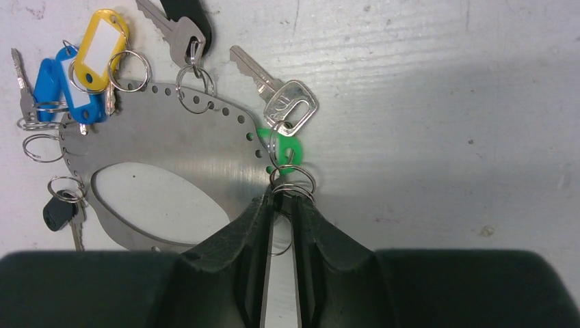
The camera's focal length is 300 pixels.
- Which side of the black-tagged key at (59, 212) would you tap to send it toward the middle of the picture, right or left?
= left
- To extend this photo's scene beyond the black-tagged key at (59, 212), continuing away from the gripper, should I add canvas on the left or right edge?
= left
